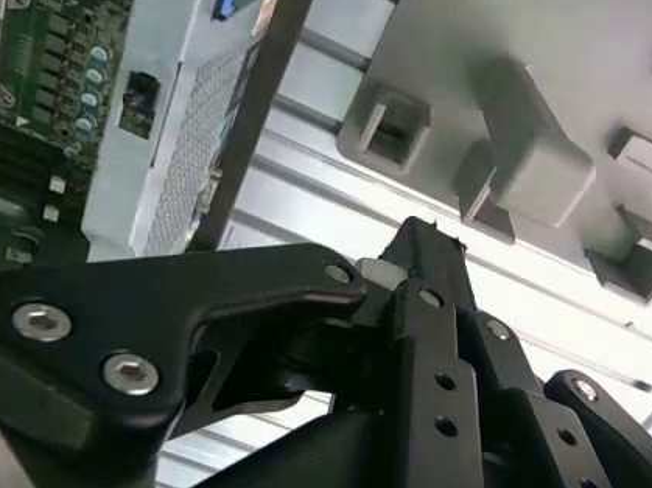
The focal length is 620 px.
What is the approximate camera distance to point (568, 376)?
0.117m

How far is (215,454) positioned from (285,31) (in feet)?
1.104

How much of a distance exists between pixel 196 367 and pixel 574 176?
160mm

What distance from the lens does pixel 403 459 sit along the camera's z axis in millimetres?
73

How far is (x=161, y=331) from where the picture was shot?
8.4 centimetres

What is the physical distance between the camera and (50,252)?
0.370 metres

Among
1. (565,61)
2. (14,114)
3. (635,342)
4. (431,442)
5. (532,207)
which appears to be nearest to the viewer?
(431,442)

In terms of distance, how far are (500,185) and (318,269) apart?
0.410 ft

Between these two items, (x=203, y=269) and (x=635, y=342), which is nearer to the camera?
(x=203, y=269)

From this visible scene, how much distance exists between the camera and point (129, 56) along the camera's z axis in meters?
0.186

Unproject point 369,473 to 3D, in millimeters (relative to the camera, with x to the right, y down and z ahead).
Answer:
(6, 30, 79)

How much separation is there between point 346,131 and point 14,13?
180 mm

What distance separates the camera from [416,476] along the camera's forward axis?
0.071 metres

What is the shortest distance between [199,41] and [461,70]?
0.589ft

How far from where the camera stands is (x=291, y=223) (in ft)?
1.298

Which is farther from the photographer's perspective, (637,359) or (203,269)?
(637,359)

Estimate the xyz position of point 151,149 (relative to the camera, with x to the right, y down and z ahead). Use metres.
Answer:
(-0.054, -0.029, 0.200)

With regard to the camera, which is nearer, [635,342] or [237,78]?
[237,78]

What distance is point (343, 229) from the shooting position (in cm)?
39.3

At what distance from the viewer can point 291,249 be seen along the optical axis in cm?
11.8

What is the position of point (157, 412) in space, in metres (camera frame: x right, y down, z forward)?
(-0.019, 0.020, 0.072)

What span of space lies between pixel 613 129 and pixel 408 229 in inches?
8.94

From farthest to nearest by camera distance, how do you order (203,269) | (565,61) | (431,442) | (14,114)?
(14,114)
(565,61)
(203,269)
(431,442)
